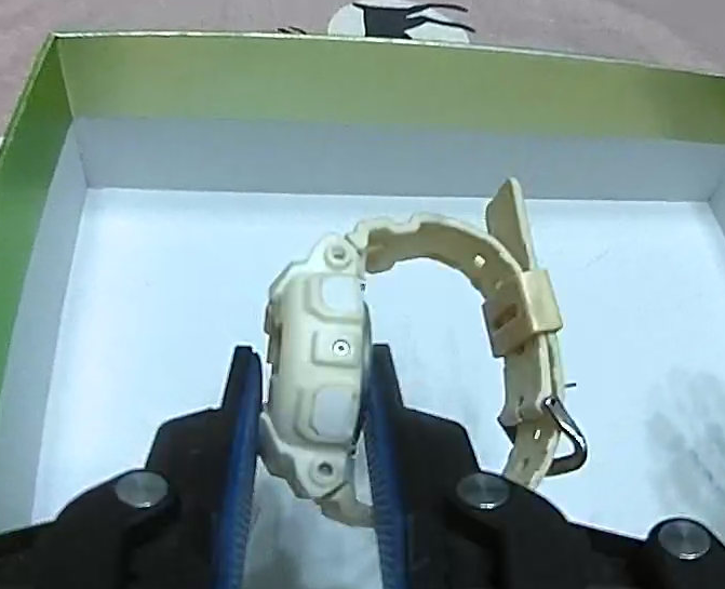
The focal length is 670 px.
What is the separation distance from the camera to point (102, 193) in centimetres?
23.0

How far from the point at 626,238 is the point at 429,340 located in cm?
10.0

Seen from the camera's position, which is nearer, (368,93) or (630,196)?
(368,93)

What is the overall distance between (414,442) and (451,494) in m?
0.01

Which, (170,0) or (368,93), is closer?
(368,93)

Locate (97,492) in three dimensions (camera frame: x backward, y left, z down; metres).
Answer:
(-0.079, 0.034, 0.027)

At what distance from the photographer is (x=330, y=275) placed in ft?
0.38

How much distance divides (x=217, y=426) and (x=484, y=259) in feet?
0.21

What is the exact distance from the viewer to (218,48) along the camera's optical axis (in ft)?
0.61

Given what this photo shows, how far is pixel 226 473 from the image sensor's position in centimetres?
8.9

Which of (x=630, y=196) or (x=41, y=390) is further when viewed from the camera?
(x=630, y=196)

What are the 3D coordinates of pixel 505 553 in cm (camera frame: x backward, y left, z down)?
(-7.4, -1.7, 3.1)

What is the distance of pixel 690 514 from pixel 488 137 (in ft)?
0.49

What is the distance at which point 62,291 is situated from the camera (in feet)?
0.66

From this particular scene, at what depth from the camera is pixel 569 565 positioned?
71 millimetres

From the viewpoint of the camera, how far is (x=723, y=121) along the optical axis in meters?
0.23

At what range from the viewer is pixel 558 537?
0.246 feet

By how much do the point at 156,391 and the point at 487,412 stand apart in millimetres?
104

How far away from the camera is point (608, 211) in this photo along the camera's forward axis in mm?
263

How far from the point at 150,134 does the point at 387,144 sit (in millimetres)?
82

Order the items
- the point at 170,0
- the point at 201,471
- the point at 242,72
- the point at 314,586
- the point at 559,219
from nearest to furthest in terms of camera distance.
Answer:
1. the point at 201,471
2. the point at 314,586
3. the point at 242,72
4. the point at 559,219
5. the point at 170,0

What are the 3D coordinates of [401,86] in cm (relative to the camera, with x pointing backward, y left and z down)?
(-20.6, -1.3, -6.6)

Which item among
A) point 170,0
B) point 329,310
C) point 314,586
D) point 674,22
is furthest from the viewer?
point 674,22
